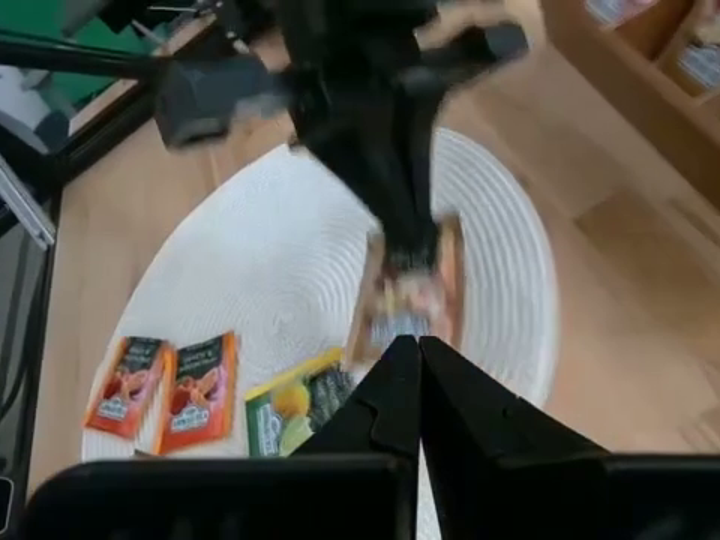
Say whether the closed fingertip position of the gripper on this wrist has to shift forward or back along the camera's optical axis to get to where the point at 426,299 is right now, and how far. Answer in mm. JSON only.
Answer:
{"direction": "forward", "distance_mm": 117}

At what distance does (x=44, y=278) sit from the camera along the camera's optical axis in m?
0.55

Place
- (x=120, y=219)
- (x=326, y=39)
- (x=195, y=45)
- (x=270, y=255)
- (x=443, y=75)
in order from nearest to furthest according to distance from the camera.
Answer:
(x=326, y=39), (x=443, y=75), (x=270, y=255), (x=120, y=219), (x=195, y=45)

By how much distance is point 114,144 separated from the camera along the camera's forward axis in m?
0.64

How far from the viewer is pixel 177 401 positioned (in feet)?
1.13

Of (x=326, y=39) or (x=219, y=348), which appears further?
(x=219, y=348)

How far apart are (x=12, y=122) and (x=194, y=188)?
329 mm

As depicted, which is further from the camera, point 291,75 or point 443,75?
point 443,75

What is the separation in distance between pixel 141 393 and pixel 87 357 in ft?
0.34

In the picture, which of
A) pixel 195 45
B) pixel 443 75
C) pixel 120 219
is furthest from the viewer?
pixel 195 45

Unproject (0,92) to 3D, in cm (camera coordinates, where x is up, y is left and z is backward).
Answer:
(68.1, 137.5, -190.2)

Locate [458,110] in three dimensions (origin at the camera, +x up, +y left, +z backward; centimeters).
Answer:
(11.9, -7.4, -36.1)

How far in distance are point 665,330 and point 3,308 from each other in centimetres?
283.9

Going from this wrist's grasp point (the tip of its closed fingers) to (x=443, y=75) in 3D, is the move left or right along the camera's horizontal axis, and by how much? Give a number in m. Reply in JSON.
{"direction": "right", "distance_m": 0.024}

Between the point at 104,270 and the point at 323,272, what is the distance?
276 mm

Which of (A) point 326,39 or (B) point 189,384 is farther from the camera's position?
(B) point 189,384

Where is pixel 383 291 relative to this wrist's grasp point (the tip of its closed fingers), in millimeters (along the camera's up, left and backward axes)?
(8, 3, -132)

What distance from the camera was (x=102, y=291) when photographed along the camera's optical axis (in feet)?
1.56

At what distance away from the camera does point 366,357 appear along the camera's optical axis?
24.2cm

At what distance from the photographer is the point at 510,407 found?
0.228ft

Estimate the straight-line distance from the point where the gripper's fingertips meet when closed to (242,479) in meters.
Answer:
0.08

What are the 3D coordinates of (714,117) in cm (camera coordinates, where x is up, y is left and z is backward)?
(6.7, -15.7, -20.8)

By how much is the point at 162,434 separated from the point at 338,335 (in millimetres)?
143

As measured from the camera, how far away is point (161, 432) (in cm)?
33.7

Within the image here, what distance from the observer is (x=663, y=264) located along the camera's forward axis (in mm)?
233

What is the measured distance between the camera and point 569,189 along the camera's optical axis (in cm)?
28.1
